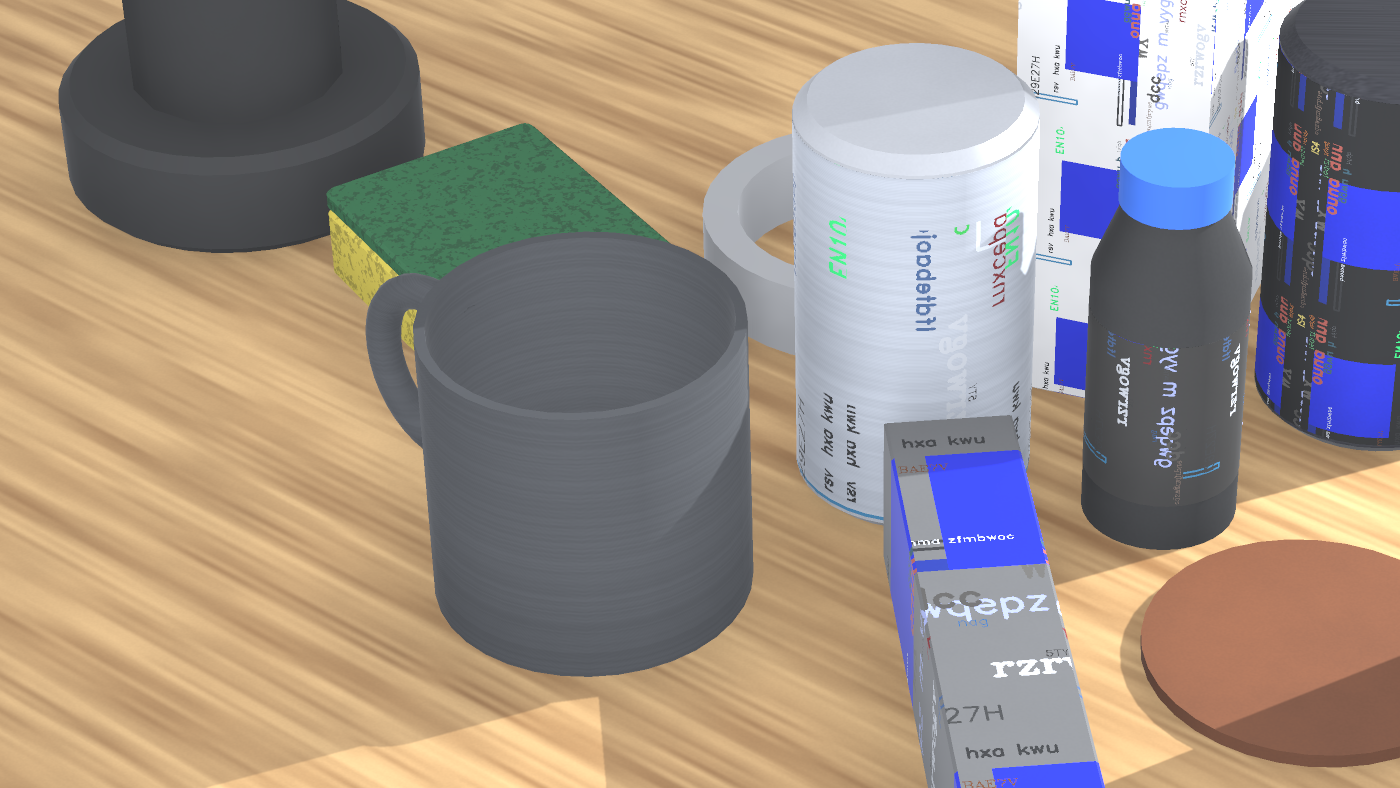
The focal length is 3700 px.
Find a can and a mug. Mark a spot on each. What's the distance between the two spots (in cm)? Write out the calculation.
Can: pixel (909, 256), depth ~ 97.4 cm
Mug: pixel (587, 492), depth ~ 94.7 cm
Difference across the image ~ 10.4 cm
Depth difference = 97.4 - 94.7 = 2.7 cm
Total distance = sqrt(difference across the image**2 + depth difference**2) = sqrt(10.4**2 + 2.7**2) = 10.7 cm
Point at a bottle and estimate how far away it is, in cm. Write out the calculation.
Pixel: (1167, 347)
Edge pixels: (1157, 549), (1178, 128)
Size in pixels = sqrt((1178 - 1157)**2 + (549 - 128)**2) = 422 px
Real size ~ 12.0 cm
Distance = focal length * real size / size in pixels = 3700 * 12.0 / 422 = 105.2 cm
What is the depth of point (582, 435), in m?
0.94
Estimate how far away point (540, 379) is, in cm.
102.7
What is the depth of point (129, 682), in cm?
98.6
